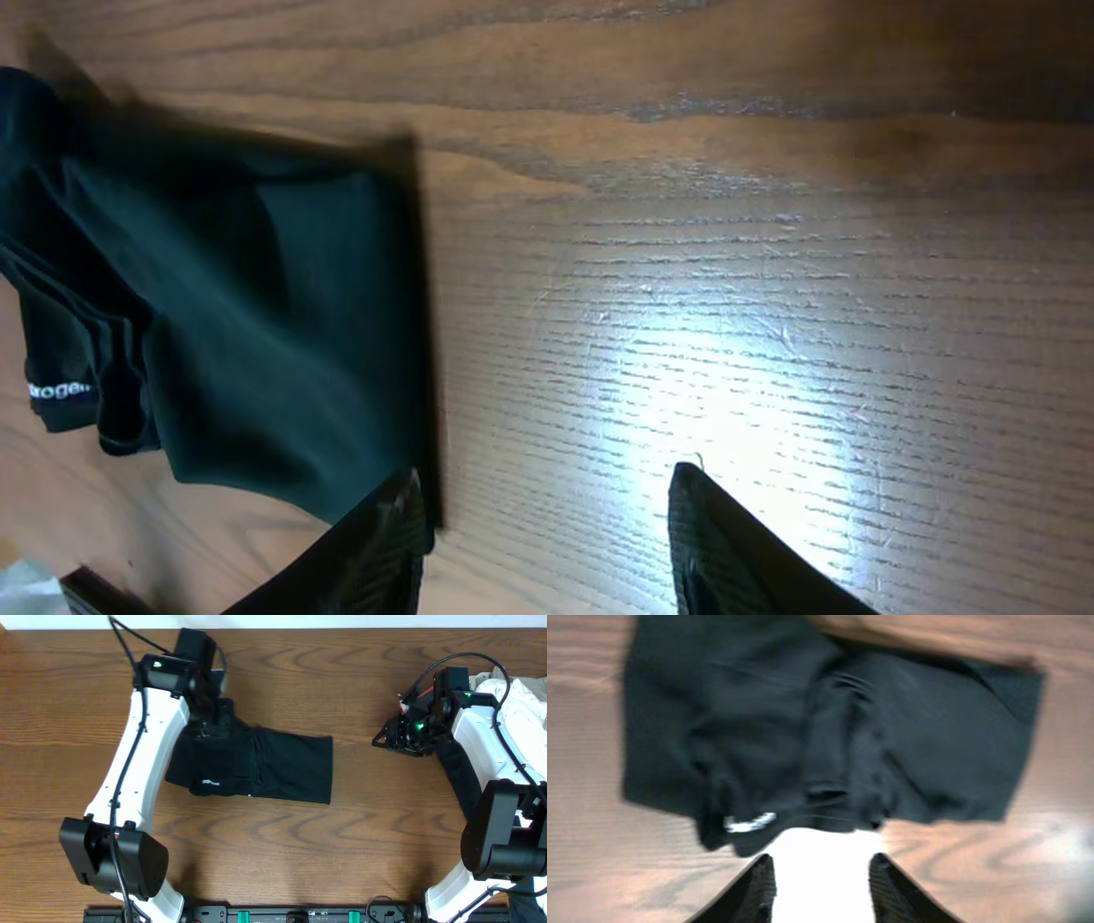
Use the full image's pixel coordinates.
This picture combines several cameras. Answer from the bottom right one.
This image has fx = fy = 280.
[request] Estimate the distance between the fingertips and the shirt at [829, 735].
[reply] I estimate 0.181 meters.
